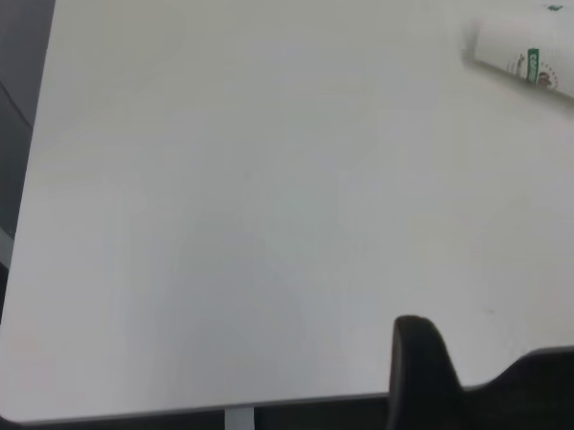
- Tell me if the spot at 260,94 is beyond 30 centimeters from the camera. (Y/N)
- Y
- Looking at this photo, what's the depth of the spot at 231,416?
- 114.5 centimeters
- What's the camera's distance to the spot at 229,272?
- 53.6 centimeters
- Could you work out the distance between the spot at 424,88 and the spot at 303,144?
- 14.4 centimeters
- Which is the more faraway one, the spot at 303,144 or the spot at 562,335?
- The spot at 303,144
